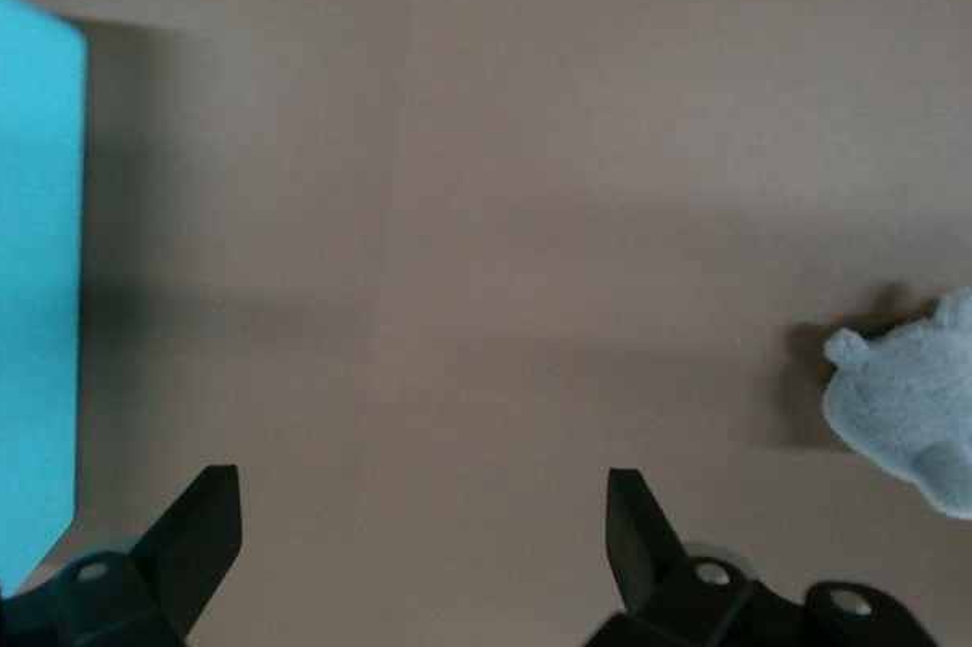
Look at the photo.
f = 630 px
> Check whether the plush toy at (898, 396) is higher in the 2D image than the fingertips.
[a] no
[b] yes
[b] yes
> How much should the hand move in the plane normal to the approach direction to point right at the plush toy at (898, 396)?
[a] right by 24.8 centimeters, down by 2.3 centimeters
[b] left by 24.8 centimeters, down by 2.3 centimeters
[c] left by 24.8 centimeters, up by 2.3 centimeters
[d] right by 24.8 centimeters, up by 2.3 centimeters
[a] right by 24.8 centimeters, down by 2.3 centimeters
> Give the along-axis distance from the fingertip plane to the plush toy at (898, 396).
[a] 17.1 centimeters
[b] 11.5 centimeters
[a] 17.1 centimeters
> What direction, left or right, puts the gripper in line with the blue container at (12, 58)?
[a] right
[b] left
[b] left
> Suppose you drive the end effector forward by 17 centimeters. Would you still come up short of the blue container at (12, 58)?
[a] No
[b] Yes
[a] No
